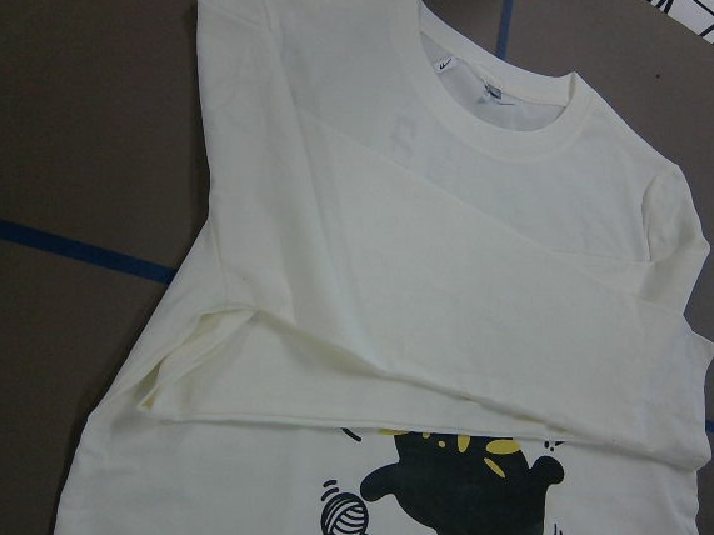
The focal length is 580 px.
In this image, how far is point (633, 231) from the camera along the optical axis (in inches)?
20.30

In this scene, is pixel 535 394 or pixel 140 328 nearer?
pixel 140 328

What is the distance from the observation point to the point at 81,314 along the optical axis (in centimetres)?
30.9

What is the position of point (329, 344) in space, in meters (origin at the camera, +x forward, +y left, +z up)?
(0.367, 0.017, -0.049)

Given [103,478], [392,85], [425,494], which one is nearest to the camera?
[103,478]

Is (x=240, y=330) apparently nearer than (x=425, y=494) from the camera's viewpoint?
Yes

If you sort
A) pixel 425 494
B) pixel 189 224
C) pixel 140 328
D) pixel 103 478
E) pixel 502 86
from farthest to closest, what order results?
pixel 502 86, pixel 425 494, pixel 189 224, pixel 140 328, pixel 103 478

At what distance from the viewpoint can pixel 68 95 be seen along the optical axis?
1.074ft

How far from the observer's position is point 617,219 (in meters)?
0.51

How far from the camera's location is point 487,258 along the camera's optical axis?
1.433ft

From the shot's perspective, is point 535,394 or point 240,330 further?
point 535,394

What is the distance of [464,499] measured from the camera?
391 millimetres

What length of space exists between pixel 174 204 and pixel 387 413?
0.611 feet

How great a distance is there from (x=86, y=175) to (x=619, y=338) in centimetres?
41.5

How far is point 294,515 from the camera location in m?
0.34

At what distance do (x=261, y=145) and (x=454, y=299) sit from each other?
0.559 ft

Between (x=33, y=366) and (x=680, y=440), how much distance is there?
0.49 metres

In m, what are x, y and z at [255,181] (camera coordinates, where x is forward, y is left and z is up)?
(0.367, 0.064, 0.054)

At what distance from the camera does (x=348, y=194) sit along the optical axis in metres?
0.39

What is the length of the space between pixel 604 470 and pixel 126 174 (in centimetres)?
40.5

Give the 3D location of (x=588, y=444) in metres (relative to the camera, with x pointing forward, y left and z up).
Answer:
(0.447, -0.179, -0.137)

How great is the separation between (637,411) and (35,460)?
1.417 feet

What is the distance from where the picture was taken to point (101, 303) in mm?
315
